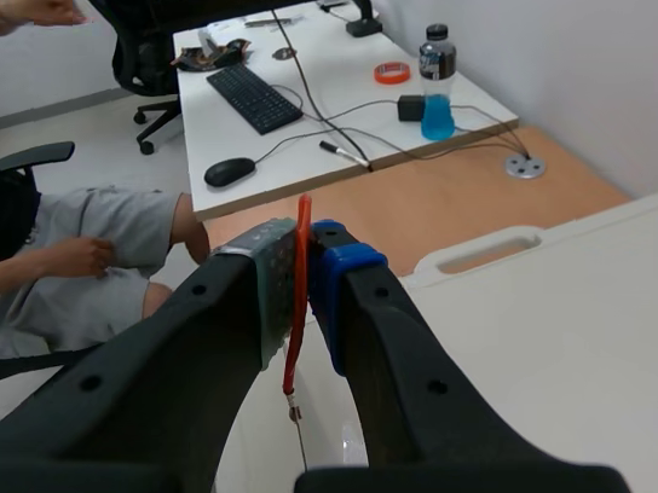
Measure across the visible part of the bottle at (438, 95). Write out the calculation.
Real span ≈ 22.4 cm
Edges: (438, 24), (438, 140)
Span in the image = 140 − 24 = 116 px
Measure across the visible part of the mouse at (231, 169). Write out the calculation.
Real span ≈ 10.2 cm
Edges: (207, 182), (252, 159)
Span in the image = √((252 − 207)² + (182 − 159)²) = 51 px
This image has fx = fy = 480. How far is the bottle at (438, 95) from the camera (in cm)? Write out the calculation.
Distance from the camera = focal length × real span / span in the image = 480 × 22.4 / 116 = 92.7 cm
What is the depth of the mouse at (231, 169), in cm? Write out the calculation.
Distance from the camera = focal length × real span / span in the image = 480 × 10.2 / 51 = 96.0 cm
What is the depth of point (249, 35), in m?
1.568
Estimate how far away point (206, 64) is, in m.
1.382
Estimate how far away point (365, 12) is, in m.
1.452
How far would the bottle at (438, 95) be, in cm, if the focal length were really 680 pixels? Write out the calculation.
Distance from the camera = focal length × real span / span in the image = 680 × 22.4 / 116 = 131.3 cm
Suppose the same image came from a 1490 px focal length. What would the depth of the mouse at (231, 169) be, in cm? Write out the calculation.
Distance from the camera = focal length × real span / span in the image = 1490 × 10.2 / 51 = 298.0 cm
